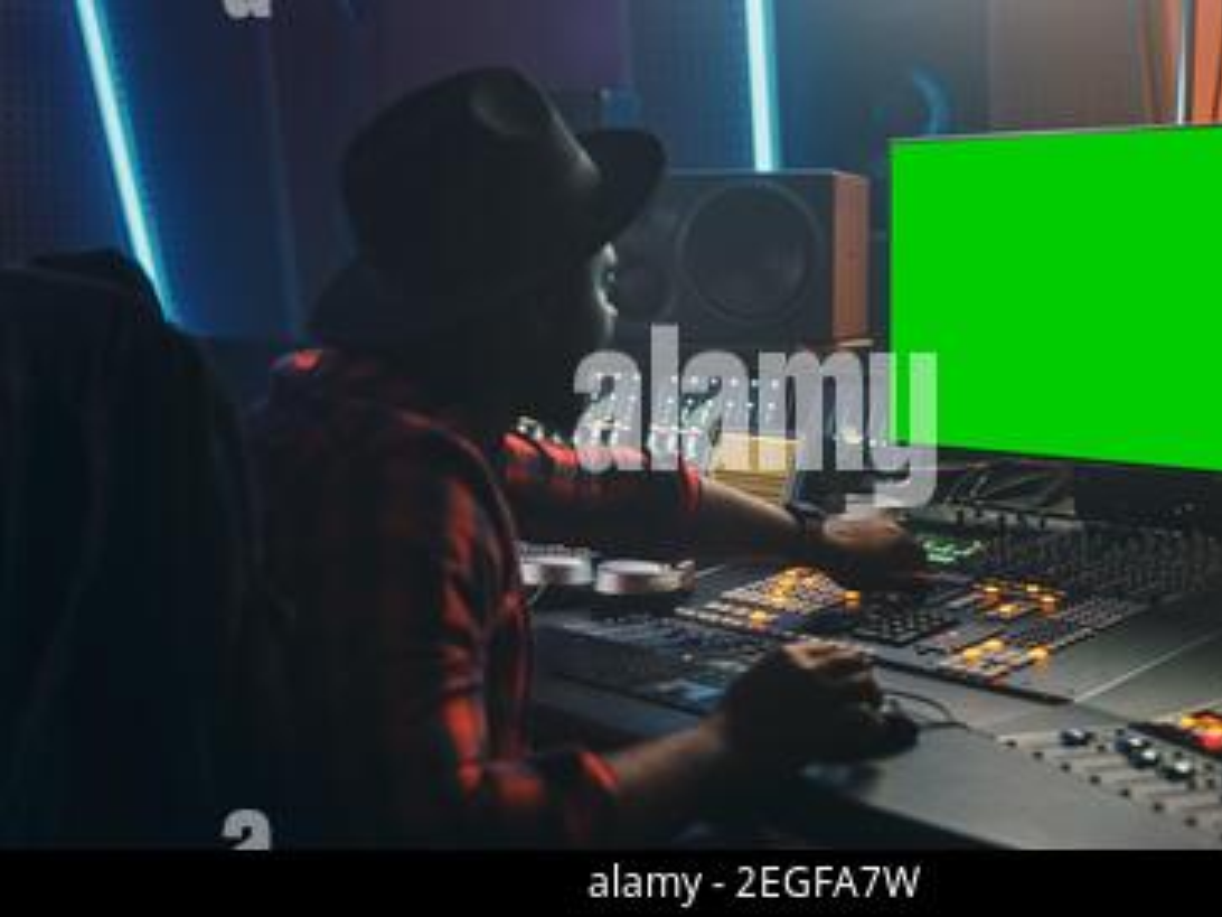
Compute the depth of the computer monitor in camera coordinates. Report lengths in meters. Around 2.97 meters
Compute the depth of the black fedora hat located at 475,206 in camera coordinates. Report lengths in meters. Around 2.31 meters
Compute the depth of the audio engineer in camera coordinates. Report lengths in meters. Around 2.26 meters
